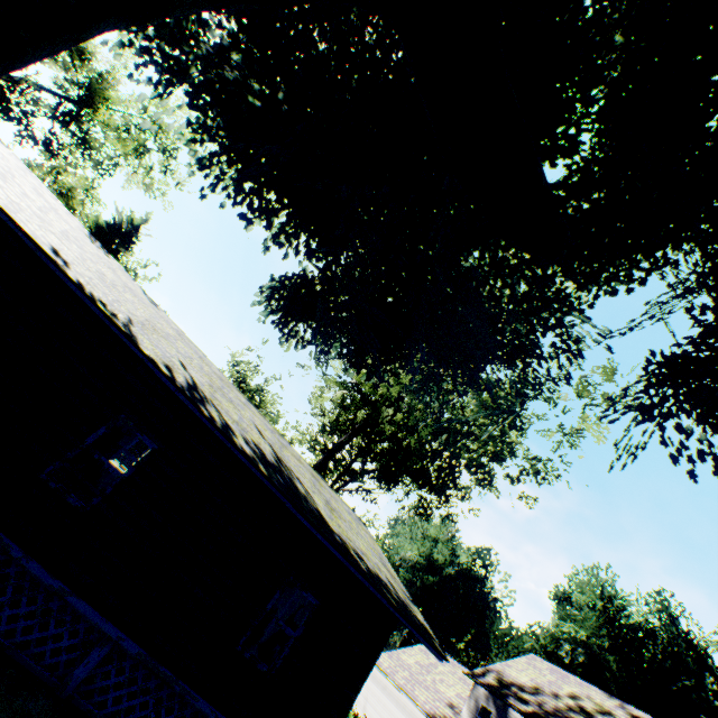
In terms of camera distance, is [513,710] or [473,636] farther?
[473,636]

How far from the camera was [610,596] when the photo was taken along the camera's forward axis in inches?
1934

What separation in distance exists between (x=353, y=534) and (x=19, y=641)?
6975 millimetres

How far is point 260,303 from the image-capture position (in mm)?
10820

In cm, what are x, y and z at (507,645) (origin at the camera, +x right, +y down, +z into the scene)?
(2175, 4194, 5253)

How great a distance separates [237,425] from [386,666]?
110 feet

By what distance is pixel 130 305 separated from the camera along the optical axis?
8.54 metres

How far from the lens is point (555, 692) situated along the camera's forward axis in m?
23.5

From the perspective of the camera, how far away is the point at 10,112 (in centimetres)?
1778

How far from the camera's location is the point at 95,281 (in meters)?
7.46

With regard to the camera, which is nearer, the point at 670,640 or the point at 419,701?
the point at 419,701

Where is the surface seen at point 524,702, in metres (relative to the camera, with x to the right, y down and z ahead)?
(10.25, 21.30, 22.23)

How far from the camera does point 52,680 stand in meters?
5.96

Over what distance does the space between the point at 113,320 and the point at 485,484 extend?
21.0 m

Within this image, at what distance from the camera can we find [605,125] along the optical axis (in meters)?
8.74

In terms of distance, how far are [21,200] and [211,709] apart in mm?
10766

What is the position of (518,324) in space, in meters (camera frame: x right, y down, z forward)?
(6.00, -1.28, 13.48)

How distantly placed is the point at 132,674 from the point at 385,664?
32298 mm

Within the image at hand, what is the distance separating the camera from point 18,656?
584 centimetres

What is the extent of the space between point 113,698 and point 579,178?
50.1 feet

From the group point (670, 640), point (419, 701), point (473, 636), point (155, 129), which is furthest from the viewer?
point (473, 636)

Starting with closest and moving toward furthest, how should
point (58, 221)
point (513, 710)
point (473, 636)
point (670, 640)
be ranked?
point (58, 221) → point (513, 710) → point (670, 640) → point (473, 636)

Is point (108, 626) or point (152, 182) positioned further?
point (152, 182)
